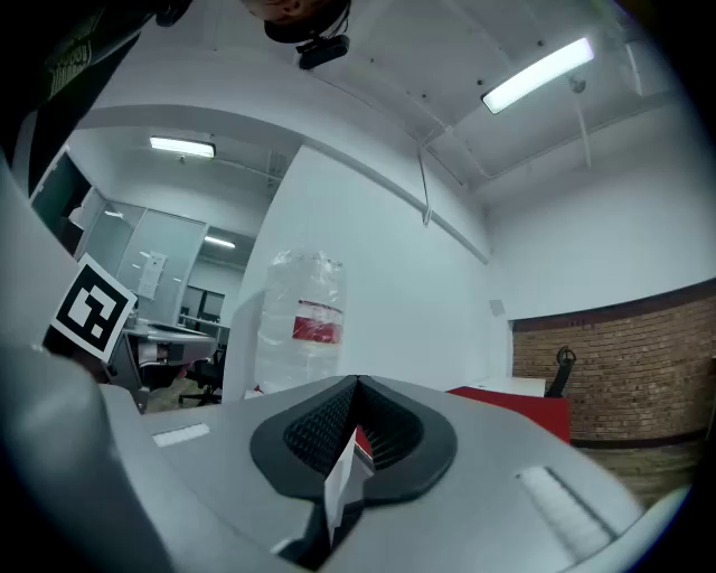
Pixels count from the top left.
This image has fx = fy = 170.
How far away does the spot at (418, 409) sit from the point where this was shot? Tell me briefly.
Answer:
0.065 m or so.
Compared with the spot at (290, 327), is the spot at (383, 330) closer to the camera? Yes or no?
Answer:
No.
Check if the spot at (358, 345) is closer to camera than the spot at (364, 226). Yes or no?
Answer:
Yes.
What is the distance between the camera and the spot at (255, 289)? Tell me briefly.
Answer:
The spot at (255, 289) sits about 0.557 m away.
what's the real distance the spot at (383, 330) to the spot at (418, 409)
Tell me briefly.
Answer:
I get 0.756 m.
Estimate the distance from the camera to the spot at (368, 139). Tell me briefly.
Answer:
The depth is 0.981 m.
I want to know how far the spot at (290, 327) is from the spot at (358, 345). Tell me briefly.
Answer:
Around 0.390 m, point to point.
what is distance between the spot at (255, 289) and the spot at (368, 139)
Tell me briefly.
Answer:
About 1.217 m, straight-line.
